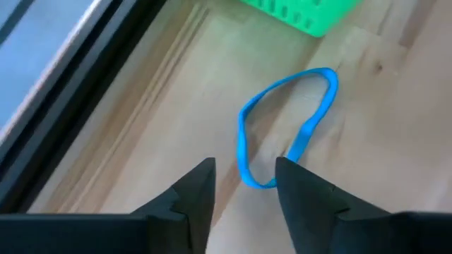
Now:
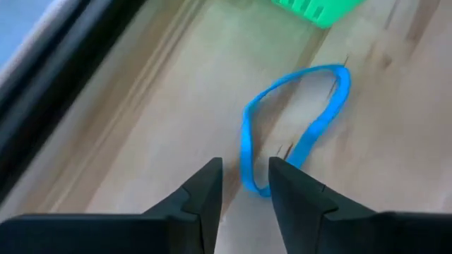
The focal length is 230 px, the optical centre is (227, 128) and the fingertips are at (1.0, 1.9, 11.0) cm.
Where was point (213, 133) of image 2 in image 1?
[214, 134]
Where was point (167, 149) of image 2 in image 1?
[173, 149]
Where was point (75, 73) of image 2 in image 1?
[95, 84]
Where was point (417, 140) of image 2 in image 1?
[410, 138]
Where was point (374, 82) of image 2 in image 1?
[366, 86]
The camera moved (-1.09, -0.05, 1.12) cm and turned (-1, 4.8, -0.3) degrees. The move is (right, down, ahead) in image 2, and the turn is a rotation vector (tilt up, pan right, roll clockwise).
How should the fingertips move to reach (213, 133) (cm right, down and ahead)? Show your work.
In image 1: (214, 134)
Lens distortion: small
Corrected for the turn = (214, 134) rotated by (1, -4.8, 0.3) degrees = (195, 130)
Disparity in x = 195 - 213 = -18 px
Pixels from centre = 195 - 227 = -32 px
Depth = (focal length * move right - pixels from centre * move ahead) / disparity = (230 * (-1.09) - (-32) * 1.12) / (-18) = (-250.7 - (-35.84)) / (-18) = -214.86 / (-18) = 11.9 cm
Right of the camera = (x - centre x) * depth / focal length = (213 - 227) * 11.9 / 230 = -0.7 cm
Down from the camera = (y - centre y) * depth / focal length = (133 - 128) * 11.9 / 230 = 0.3 cm
Offset = (right, down, depth) - fingertips = (-0.7, 0.3, 11.9) - (1.0, 1.9, 11.0) = (-1.7, -1.6, 0.9) cm
Between the fingers? maybe
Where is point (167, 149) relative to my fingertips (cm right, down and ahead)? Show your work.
In image 1: (173, 149)
Lens distortion: small
Corrected for the turn = (173, 149) rotated by (1, -4.8, 0.3) degrees = (152, 145)
Disparity in x = 152 - 167 = -15 px
Pixels from centre = 152 - 227 = -75 px
Depth = (focal length * move right - pixels from centre * move ahead) / disparity = (230 * (-1.09) - (-75) * 1.12) / (-15) = (-250.7 - (-84)) / (-15) = -166.7 / (-15) = 11.1 cm
Right of the camera = (x - centre x) * depth / focal length = (167 - 227) * 11.1 / 230 = -2.9 cm
Down from the camera = (y - centre y) * depth / focal length = (149 - 128) * 11.1 / 230 = 1.0 cm
Offset = (right, down, depth) - fingertips = (-2.9, 1.0, 11.1) - (1.0, 1.9, 11.0) = (-3.9, -0.9, 0.1) cm
Between the fingers? maybe
